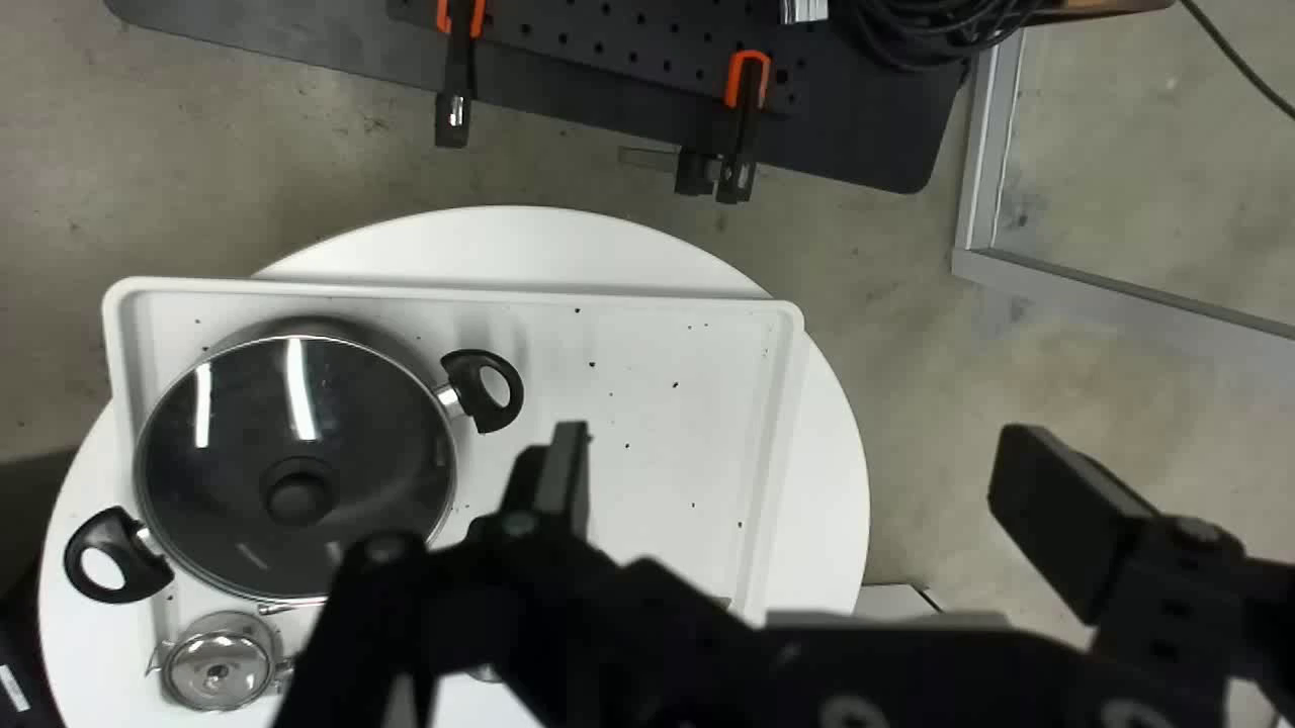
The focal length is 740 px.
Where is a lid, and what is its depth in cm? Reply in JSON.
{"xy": [334, 436], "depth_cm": 64.5}
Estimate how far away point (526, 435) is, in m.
0.771
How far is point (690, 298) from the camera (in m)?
0.777
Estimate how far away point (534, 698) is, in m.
0.111
